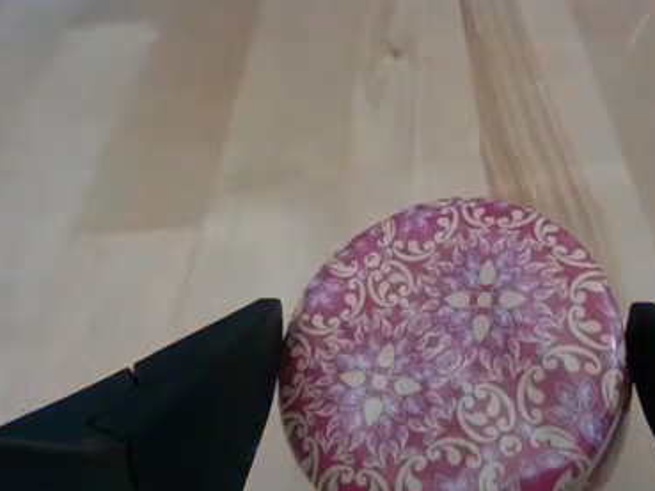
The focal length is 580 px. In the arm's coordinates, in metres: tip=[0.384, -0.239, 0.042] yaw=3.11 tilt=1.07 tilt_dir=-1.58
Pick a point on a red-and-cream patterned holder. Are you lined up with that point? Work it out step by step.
Red-and-cream patterned holder: at (451, 366)
Going straight down, the gripper lands at: (452, 325)
Offset right in the image ≈ -0.002 m
Offset up in the image ≈ -0.012 m
Image right, in the arm's axes = (cos(yaw), sin(yaw)) = (cos(3.11), sin(3.11)) = (-1.000, 0.032)
Image up, in the arm's axes = (-sin(yaw), cos(yaw)) = (-0.032, -1.000)
Move = offset right × image right + offset up × image up = -0.002 × (-1.000, 0.032) + (-0.012) × (-0.032, -1.000) = (0.002, 0.012) m
Target = tip + move = (0.384, -0.239) + (0.002, 0.012) = (0.386, -0.227) m
Length of the move = √(0.002² + 0.012²) = 0.012 m
Lined up (within 0.02 m)? 0.012 < 0.02, so yes
